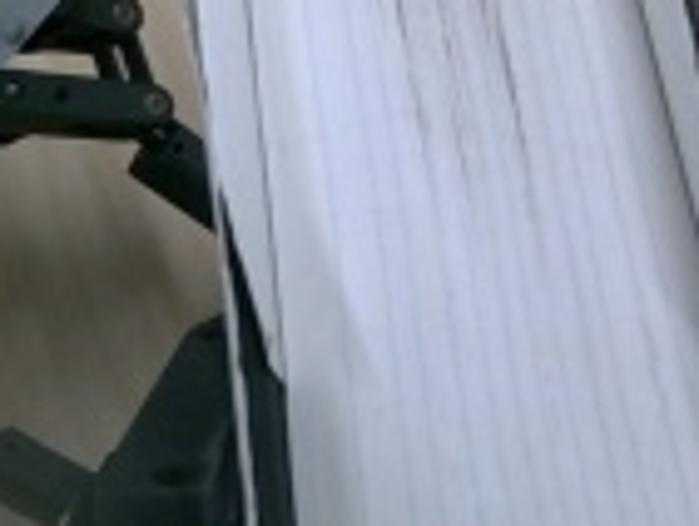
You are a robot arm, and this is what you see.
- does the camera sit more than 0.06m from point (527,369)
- yes
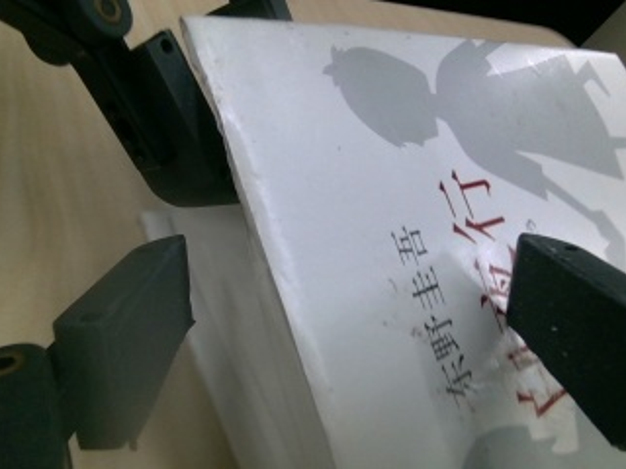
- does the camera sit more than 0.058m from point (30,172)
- yes
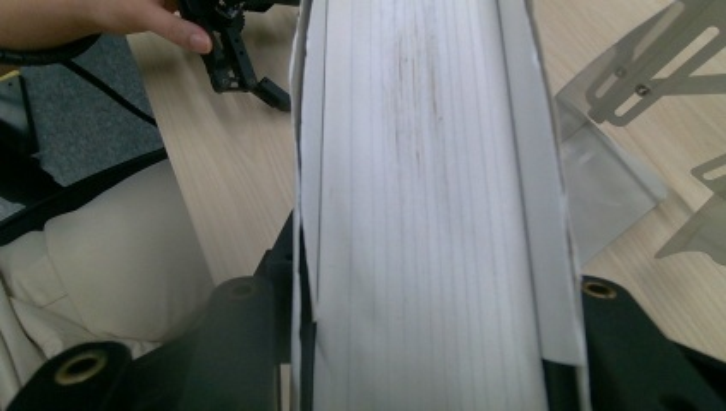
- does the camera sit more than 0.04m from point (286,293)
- yes
